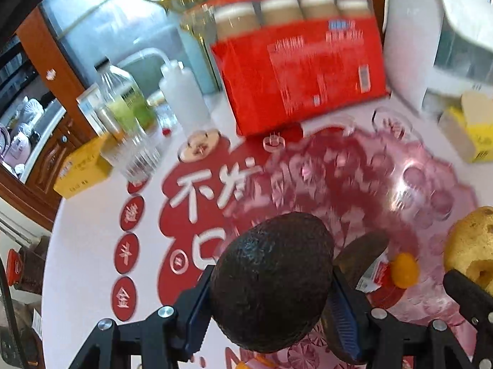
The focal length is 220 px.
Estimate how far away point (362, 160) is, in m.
0.229
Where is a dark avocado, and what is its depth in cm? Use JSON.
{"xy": [273, 282], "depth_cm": 8.3}
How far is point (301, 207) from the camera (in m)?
0.241
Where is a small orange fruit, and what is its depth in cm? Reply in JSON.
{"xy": [404, 269], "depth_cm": 18.0}
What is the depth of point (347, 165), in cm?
23.4
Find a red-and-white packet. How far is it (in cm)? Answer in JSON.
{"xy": [376, 276], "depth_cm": 20.6}
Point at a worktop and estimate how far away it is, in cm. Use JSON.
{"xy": [93, 223], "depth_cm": 30.5}
